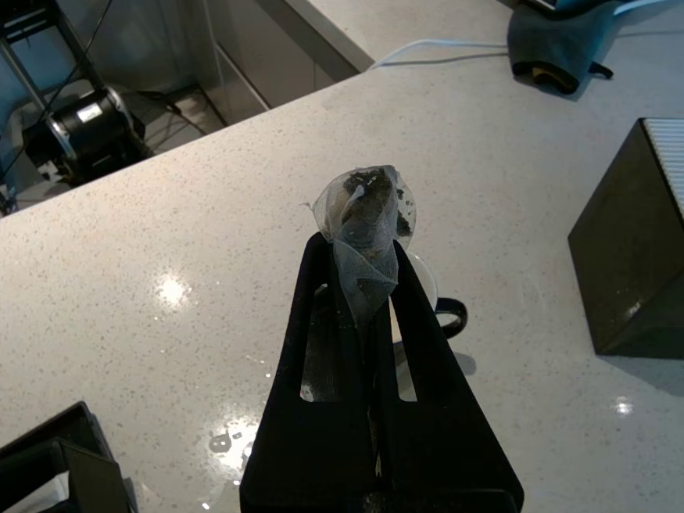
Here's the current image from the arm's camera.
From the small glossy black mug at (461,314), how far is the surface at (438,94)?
about 365 mm
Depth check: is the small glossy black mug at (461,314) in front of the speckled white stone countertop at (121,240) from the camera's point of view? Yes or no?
yes
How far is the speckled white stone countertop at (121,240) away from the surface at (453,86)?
about 449 mm
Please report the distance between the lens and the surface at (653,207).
about 373 mm
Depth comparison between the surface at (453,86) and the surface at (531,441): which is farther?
the surface at (453,86)
